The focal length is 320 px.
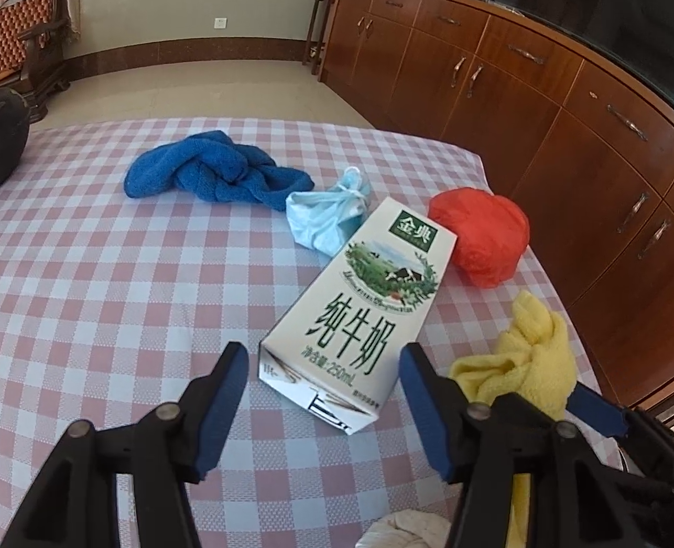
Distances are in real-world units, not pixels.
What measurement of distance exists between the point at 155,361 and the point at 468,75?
118.7 centimetres

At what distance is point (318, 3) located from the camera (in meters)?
1.665

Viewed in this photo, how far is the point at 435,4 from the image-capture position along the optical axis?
2.884 ft

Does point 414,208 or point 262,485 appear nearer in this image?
point 262,485

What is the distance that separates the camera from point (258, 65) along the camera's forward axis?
6.158 feet

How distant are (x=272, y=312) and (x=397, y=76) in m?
1.403

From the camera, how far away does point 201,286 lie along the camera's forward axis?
17.0 centimetres

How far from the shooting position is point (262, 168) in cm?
21.6

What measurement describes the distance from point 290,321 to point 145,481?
8.4 centimetres

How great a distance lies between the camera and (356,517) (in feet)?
0.364

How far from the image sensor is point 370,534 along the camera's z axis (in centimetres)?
10.6

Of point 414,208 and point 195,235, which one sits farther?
point 414,208

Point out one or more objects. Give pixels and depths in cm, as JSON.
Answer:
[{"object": "blue towel", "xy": [214, 172], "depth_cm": 19.9}, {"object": "balled light-blue face mask", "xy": [325, 219], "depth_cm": 18.6}, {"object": "checked tablecloth", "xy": [68, 303], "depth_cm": 13.8}]

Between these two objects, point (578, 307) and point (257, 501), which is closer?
point (257, 501)

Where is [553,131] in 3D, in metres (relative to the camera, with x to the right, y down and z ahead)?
(0.623, -0.396, 0.691)

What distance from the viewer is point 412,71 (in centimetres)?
112.2

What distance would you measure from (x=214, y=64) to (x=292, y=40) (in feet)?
2.056

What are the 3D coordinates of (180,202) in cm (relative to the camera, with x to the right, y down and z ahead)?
(-11.4, -5.2, 20.9)
